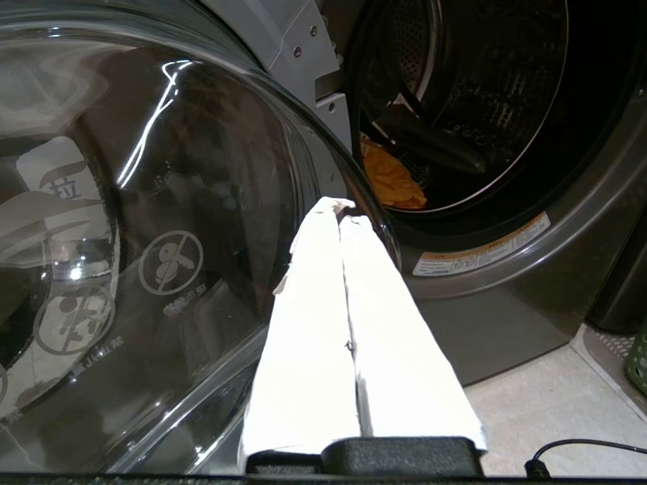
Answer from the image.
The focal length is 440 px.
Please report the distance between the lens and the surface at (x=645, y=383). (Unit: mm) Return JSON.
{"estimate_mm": 846}
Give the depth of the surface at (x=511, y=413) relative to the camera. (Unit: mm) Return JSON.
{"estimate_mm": 849}
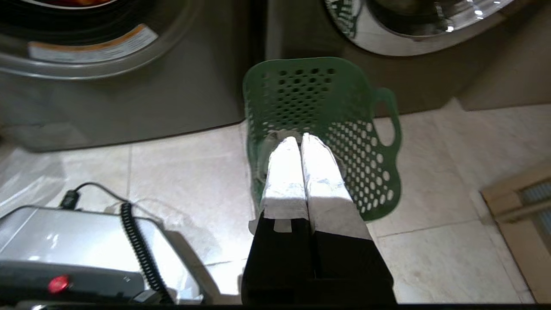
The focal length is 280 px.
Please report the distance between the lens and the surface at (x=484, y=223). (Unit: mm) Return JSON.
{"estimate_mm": 820}
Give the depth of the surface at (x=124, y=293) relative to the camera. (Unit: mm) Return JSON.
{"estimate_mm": 458}
